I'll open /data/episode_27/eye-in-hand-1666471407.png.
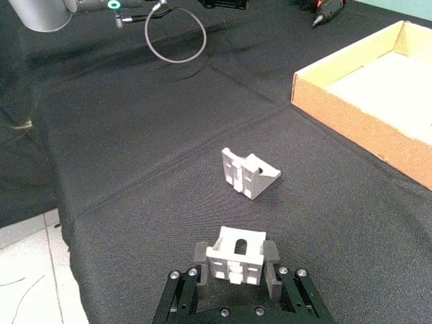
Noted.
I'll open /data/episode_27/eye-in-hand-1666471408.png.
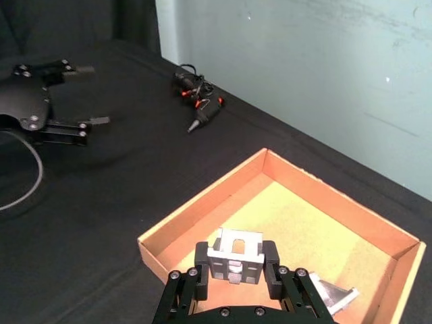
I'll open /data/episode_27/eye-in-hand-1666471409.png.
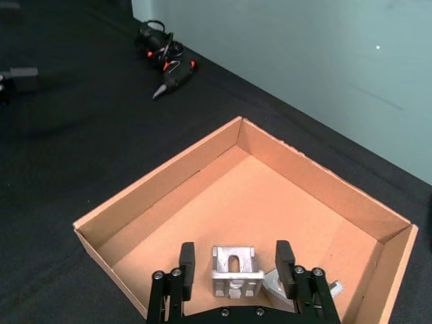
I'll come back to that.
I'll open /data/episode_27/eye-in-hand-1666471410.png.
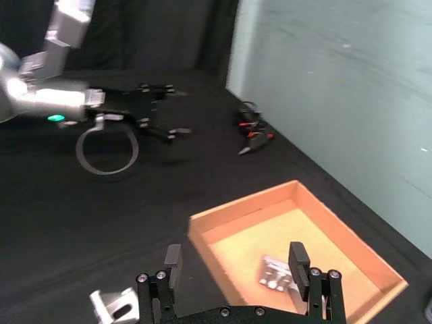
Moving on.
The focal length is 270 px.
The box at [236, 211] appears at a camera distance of 39.4 centimeters.
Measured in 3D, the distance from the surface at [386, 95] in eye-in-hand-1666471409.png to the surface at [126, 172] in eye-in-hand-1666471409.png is 54.9 centimeters.
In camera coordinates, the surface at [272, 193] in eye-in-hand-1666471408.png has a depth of 34.8 centimeters.
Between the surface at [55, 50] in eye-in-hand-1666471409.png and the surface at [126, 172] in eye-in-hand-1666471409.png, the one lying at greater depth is the surface at [55, 50] in eye-in-hand-1666471409.png.
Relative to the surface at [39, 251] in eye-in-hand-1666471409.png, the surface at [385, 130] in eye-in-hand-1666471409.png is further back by 37.6 centimeters.
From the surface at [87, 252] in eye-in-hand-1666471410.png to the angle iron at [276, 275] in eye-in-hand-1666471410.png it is 23.1 centimeters.
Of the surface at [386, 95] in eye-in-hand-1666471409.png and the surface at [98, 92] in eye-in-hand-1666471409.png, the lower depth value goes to the surface at [98, 92] in eye-in-hand-1666471409.png.
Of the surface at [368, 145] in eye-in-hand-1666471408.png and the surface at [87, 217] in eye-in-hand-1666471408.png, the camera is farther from the surface at [368, 145] in eye-in-hand-1666471408.png.
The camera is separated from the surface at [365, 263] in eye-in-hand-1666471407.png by 19.0 centimeters.
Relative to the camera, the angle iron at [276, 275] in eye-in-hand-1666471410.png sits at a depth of 32.1 centimeters.
